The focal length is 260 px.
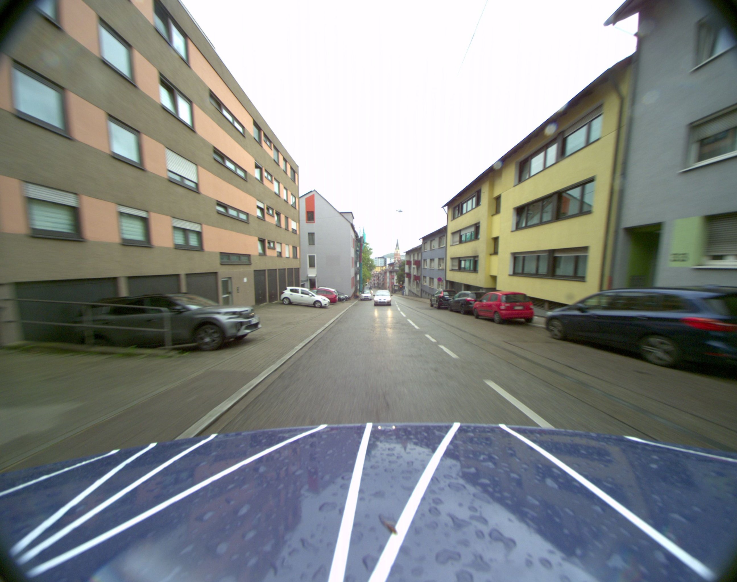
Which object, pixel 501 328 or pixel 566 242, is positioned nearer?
pixel 501 328

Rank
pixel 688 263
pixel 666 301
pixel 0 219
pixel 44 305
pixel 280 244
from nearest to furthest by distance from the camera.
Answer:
pixel 666 301
pixel 0 219
pixel 44 305
pixel 688 263
pixel 280 244

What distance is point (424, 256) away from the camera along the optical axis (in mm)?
44413

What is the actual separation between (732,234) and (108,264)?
56.4 feet

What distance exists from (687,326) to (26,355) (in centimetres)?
1325

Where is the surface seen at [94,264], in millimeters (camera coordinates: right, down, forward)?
(-8016, -843, 7531)

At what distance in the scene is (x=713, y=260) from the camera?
689cm

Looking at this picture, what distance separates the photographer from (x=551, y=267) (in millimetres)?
12984

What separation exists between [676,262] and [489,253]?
41.4 feet

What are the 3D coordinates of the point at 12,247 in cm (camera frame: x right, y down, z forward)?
(-801, -103, 579)

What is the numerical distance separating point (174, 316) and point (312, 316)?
30.9 feet

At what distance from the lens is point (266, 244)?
789 inches

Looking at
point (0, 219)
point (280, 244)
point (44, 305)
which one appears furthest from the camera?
point (280, 244)

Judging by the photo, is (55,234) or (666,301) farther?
(55,234)

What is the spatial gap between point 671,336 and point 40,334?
13873 mm

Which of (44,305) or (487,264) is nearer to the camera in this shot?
(44,305)

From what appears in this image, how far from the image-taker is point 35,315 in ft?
20.5

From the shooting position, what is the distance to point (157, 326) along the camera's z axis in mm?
6351

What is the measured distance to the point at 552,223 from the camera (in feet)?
41.0

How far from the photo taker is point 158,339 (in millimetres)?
5652

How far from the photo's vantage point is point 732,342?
4401 millimetres

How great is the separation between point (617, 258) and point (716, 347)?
6.11 metres

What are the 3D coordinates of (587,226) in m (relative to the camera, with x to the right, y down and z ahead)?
(8.85, -2.73, 10.53)
